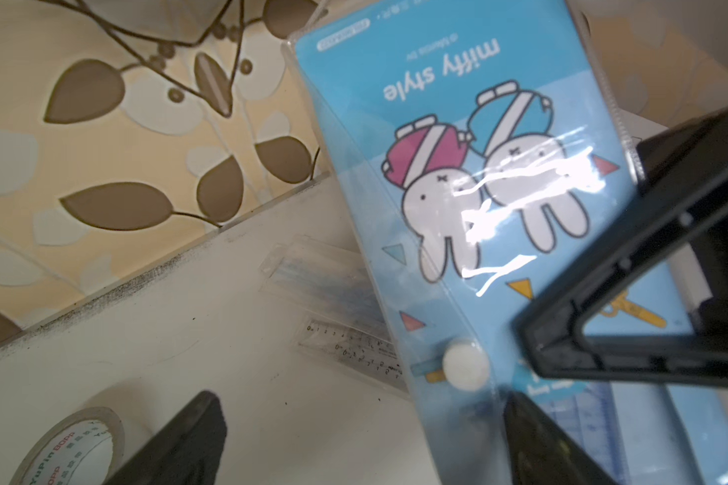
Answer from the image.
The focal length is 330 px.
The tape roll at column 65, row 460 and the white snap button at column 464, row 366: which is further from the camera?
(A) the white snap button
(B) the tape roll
B
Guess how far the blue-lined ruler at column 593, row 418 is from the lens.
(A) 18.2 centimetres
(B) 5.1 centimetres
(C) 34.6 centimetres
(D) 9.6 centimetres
D
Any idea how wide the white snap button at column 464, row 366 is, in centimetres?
1.4 centimetres
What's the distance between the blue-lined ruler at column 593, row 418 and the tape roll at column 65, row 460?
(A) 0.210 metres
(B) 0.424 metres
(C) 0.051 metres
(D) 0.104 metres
B
